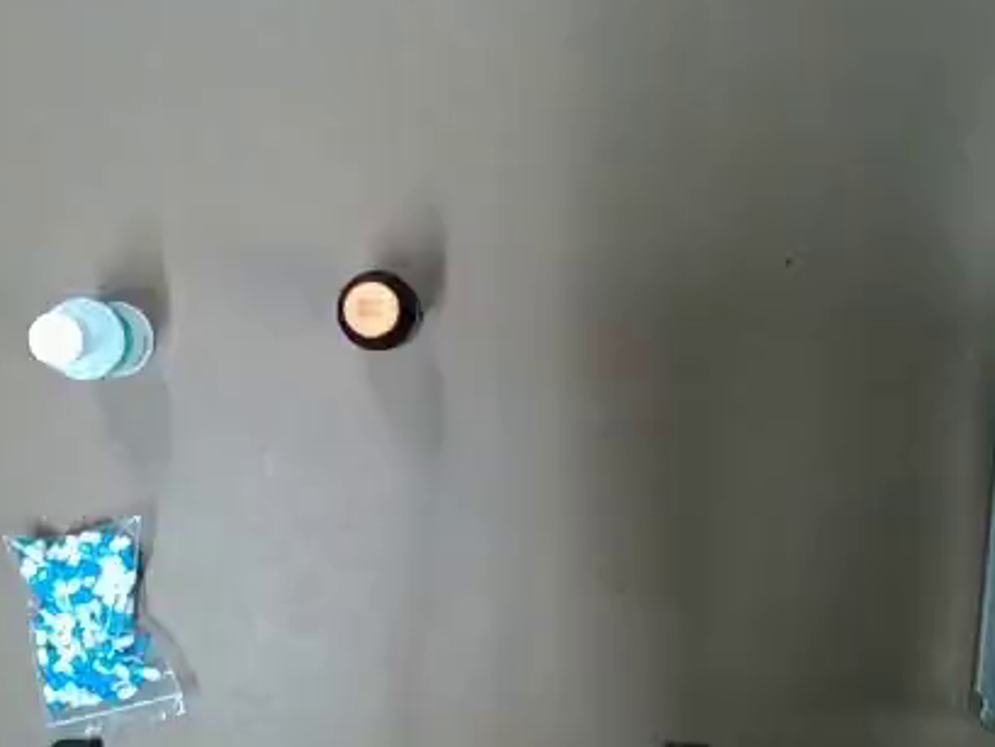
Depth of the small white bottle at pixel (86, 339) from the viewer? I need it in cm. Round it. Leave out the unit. 51
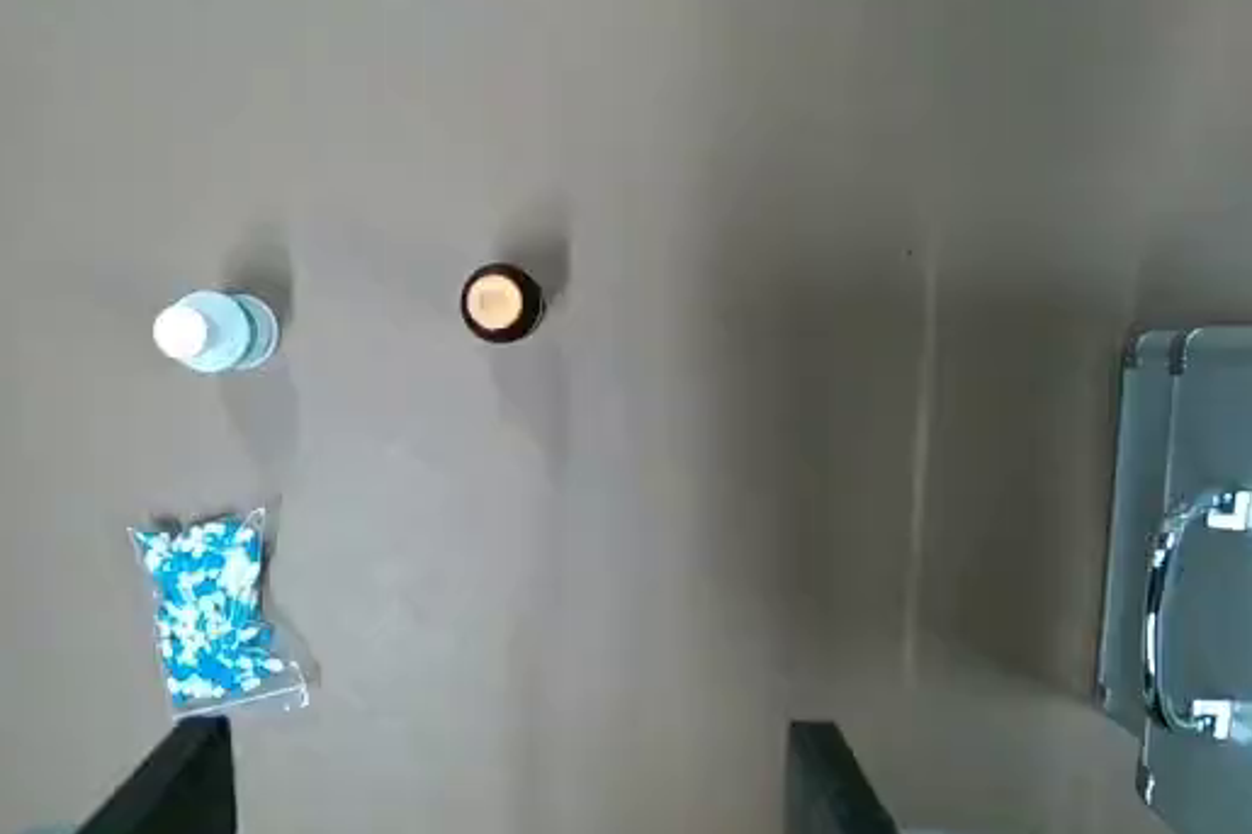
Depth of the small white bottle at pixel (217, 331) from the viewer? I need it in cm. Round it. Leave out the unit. 52
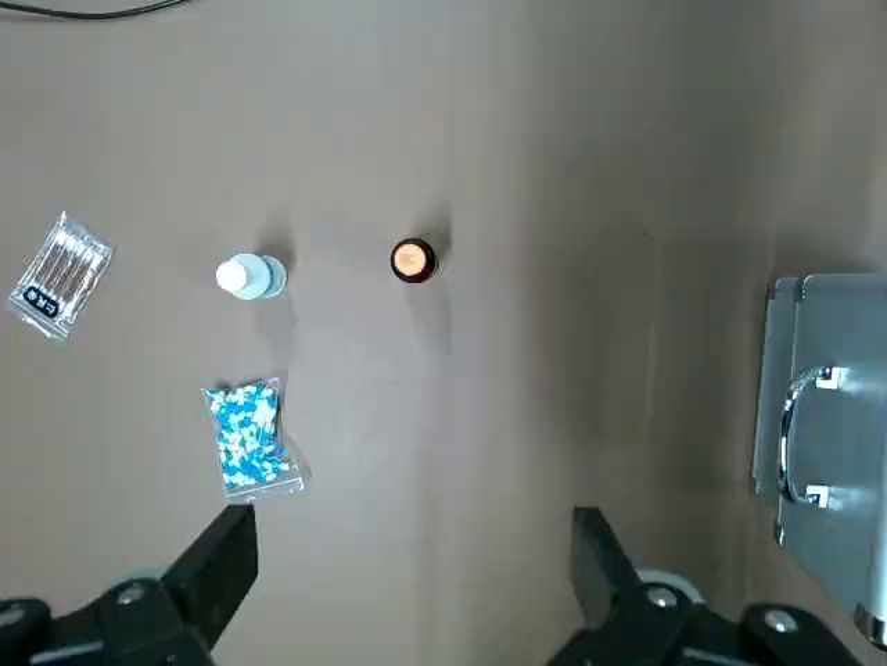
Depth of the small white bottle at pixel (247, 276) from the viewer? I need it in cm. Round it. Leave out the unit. 52
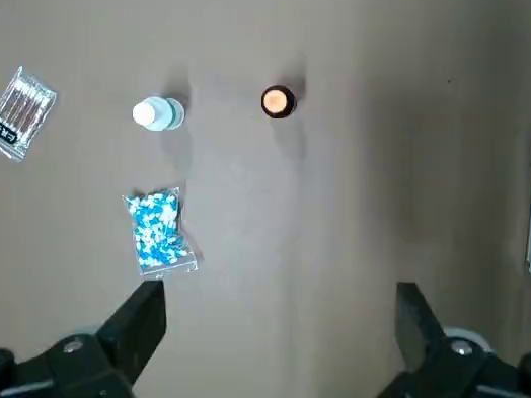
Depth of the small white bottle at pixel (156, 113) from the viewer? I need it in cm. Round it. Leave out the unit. 51
